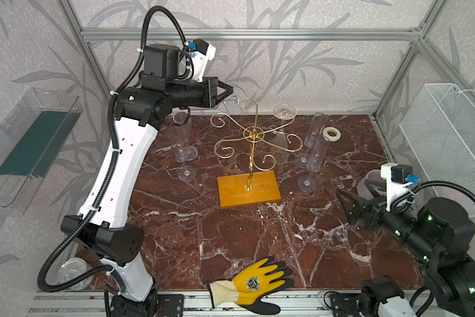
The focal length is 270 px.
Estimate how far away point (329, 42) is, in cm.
102.2
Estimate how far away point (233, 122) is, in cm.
76.6
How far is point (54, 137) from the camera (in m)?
0.671
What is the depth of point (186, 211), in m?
0.941
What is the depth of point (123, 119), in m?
0.473
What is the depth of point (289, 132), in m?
1.169
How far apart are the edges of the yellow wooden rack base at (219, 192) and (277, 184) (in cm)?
21.5
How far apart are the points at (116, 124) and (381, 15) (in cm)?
93.8
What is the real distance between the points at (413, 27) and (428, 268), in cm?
84.2
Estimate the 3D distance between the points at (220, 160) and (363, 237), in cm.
56.4
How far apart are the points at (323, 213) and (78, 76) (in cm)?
99.8
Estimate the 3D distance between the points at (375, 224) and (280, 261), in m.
0.369
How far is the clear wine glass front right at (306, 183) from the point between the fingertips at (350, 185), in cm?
36.0
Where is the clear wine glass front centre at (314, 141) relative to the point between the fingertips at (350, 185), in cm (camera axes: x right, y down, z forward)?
1.6, -9.8, 35.5
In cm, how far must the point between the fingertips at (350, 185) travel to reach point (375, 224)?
10.6
